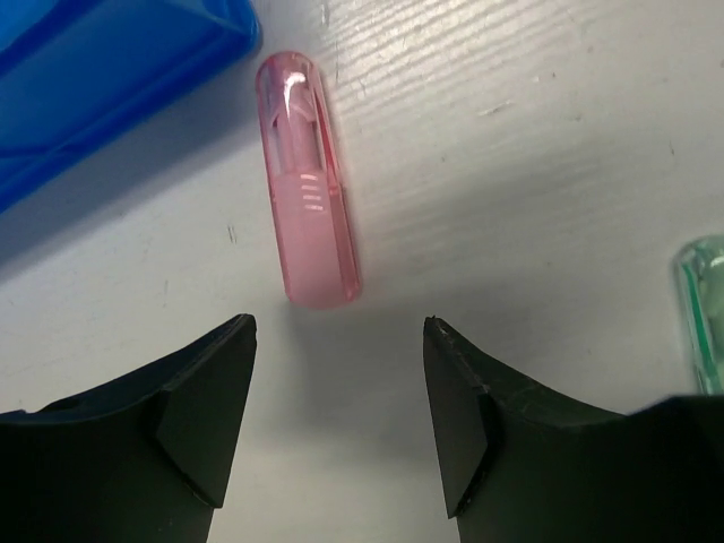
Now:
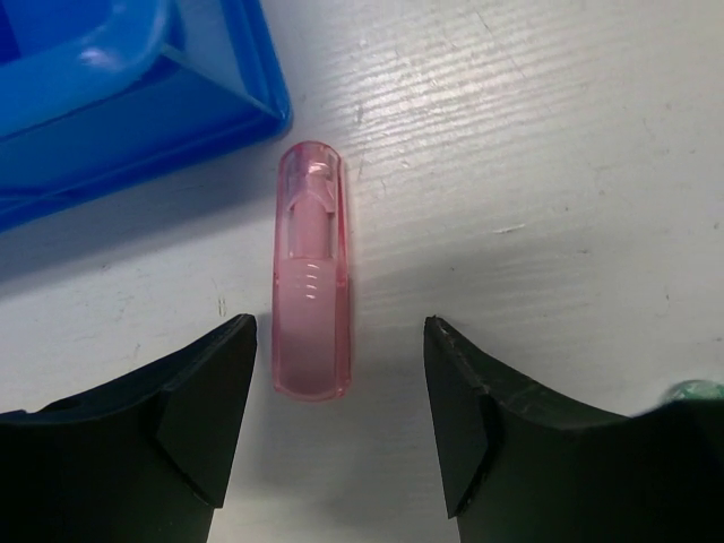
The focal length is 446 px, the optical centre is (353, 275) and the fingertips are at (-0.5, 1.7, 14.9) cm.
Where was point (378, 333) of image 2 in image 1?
[381, 237]
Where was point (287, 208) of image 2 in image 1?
[271, 125]
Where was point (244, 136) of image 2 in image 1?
[218, 59]
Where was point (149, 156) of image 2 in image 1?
[133, 95]
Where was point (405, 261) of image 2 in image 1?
[394, 160]
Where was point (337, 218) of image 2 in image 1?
[319, 127]
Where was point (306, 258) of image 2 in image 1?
[296, 171]
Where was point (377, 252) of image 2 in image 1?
[366, 156]
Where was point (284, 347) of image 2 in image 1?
[291, 262]
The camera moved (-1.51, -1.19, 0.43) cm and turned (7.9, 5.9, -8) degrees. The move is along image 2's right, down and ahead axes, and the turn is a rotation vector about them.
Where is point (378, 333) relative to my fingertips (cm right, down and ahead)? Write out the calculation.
In image 1: (381, 237)
Lens distortion: small
With the camera's turn undone = (381, 237) rotated by (-7.9, -5.9, 8) degrees = (336, 300)
Disparity in x = 336 − 378 = -42 px
Pixels from centre = 336 − 353 = -17 px
Depth = (focal length × move right − pixels from centre × move ahead) / disparity = (446 × (-1.51) − (-17) × 0.43) / (-42) = (-673.46 − (-7.31)) / (-42) = -666.15 / (-42) = 15.9 cm
Right of the camera = (x − centre x) × depth / focal length = (378 − 353) × 15.9 / 446 = 0.9 cm
Down from the camera = (y − centre y) × depth / focal length = (333 − 275) × 15.9 / 446 = 2.1 cm
Offset = (right, down, depth) − fingertips = (0.9, 2.1, 15.9) − (-0.5, 1.7, 14.9) = (1.4, 0.4, 1.0) cm
Would the fingertips close on that exact spot? maybe
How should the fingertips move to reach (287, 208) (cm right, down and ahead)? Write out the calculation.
In image 1: (271, 125)
Lens distortion: small
With the camera's turn undone = (271, 125) rotated by (-7.9, -5.9, 8) degrees = (244, 175)
Disparity in x = 244 − 287 = -43 px
Pixels from centre = 244 − 353 = -109 px
Depth = (focal length × move right − pixels from centre × move ahead) / disparity = (446 × (-1.51) − (-109) × 0.43) / (-43) = (-673.46 − (-46.87)) / (-43) = -626.59 / (-43) = 14.6 cm
Right of the camera = (x − centre x) × depth / focal length = (287 − 353) × 14.6 / 446 = -2.2 cm
Down from the camera = (y − centre y) × depth / focal length = (208 − 275) × 14.6 / 446 = -2.2 cm
Offset = (right, down, depth) − fingertips = (-2.2, -2.2, 14.6) − (-0.5, 1.7, 14.9) = (-1.7, -3.9, -0.3) cm
Would the fingertips close on that exact spot? no
